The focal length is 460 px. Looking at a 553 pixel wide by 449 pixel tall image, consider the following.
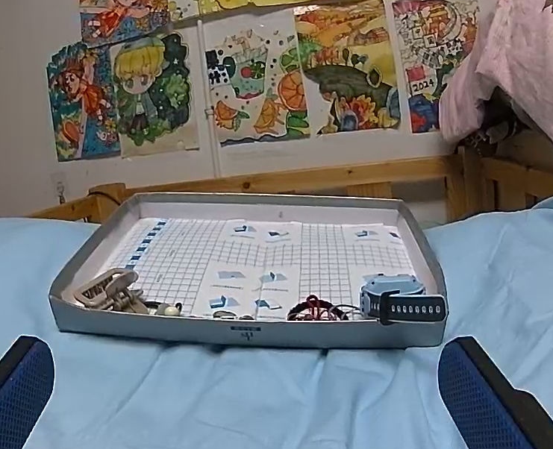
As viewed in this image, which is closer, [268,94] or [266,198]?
[266,198]

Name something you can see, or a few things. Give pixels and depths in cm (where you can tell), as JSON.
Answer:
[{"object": "blue watch", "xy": [398, 300], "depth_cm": 32.0}, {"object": "wooden bed rail", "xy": [313, 180], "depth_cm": 122.5}, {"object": "grey shallow tray", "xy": [238, 333], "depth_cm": 35.8}, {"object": "small bead", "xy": [170, 310], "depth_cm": 39.5}, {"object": "dark red bracelet", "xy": [316, 310]}]

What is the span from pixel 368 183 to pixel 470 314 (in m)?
0.87

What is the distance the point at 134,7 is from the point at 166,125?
384 millimetres

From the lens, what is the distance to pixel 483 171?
1.07 metres

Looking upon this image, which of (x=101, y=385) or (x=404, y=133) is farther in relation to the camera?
(x=404, y=133)

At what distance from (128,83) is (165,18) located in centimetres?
22.7

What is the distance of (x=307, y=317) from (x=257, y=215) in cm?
21.6

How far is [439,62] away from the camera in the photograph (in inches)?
45.26

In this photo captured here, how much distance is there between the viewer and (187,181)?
1.32 m

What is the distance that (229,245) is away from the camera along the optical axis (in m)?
0.51

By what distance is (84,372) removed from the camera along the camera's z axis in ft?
1.11

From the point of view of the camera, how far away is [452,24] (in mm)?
1120

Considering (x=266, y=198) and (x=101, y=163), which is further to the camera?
(x=101, y=163)

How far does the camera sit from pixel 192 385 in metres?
0.33

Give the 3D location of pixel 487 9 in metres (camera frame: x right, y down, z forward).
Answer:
(0.606, -0.595, 1.094)

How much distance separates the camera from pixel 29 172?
139.8 cm

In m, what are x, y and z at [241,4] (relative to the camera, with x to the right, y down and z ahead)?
(-0.091, -0.618, 1.188)
